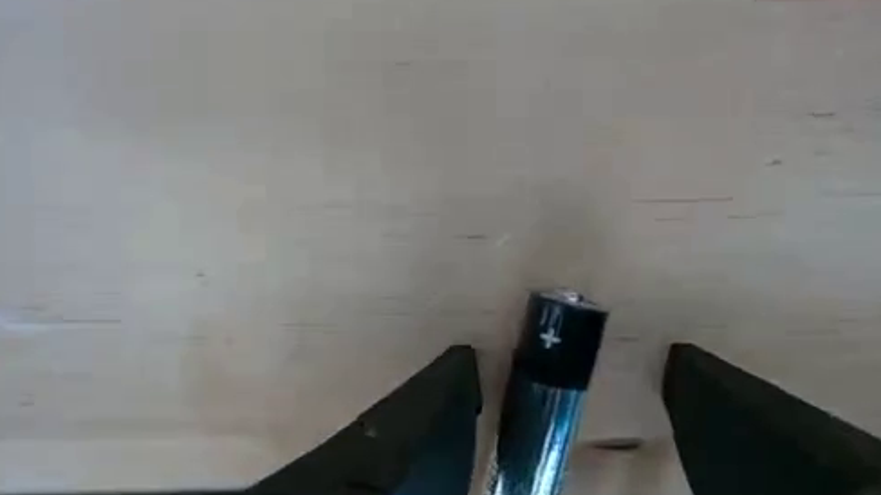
Q: From the tips of the fingers, how far is it to the battery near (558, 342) in cm?
A: From the fingertips, the distance to the battery comes to 1.1 cm.
